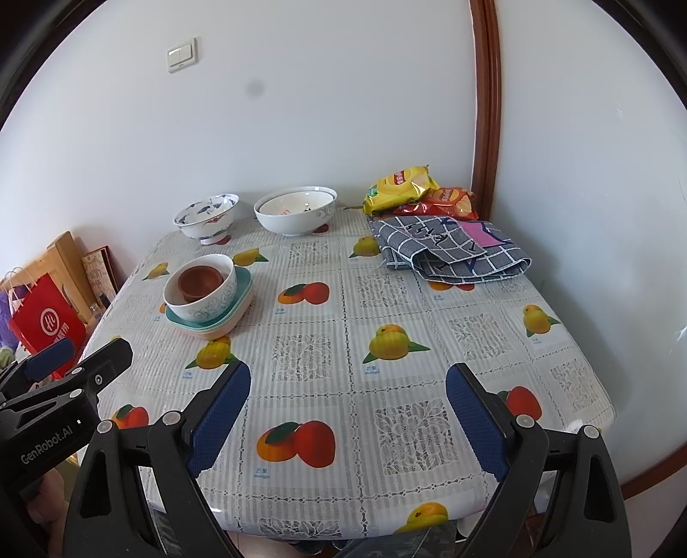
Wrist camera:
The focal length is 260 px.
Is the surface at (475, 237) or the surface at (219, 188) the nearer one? the surface at (475, 237)
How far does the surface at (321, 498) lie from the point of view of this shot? 19.5 cm
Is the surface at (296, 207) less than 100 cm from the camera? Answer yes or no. yes
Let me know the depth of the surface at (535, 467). 4.8 cm
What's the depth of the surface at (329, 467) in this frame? 22.1 cm
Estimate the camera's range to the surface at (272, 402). 27.9 cm
